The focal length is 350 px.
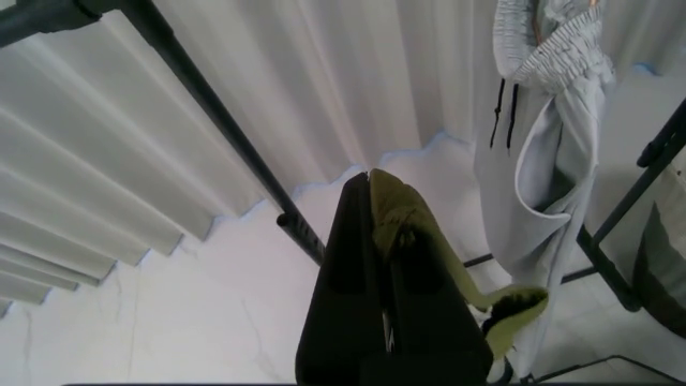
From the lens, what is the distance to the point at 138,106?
3.407 feet

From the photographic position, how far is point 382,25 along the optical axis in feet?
3.30

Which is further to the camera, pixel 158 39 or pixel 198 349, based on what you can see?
pixel 198 349

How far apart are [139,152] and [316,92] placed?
2.116ft

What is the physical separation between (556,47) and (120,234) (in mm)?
1614

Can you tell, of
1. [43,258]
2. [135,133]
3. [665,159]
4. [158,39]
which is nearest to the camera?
[158,39]

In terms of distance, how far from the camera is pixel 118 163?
3.806 ft

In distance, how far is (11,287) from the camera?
58.74 inches

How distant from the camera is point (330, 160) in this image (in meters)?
1.43

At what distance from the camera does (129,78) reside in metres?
0.97

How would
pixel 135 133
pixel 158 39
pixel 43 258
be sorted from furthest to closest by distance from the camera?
pixel 43 258, pixel 135 133, pixel 158 39

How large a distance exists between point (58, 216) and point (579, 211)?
1559mm

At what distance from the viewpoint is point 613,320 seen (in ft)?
3.29

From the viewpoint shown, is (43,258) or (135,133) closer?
(135,133)

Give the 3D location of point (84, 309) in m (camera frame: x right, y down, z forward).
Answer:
(-1.157, 0.516, 1.531)

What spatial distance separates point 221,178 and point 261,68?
20.54 inches

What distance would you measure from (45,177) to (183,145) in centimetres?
43.0

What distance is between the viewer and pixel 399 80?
116.3cm

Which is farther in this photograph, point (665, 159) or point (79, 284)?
point (79, 284)

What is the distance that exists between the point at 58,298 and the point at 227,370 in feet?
3.28

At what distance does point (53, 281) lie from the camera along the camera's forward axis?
4.936 feet

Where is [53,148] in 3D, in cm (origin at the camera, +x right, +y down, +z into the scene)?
(-87.8, -13.9, 103.6)

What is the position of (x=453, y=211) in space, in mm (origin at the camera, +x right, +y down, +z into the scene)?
(423, 67, 1312)
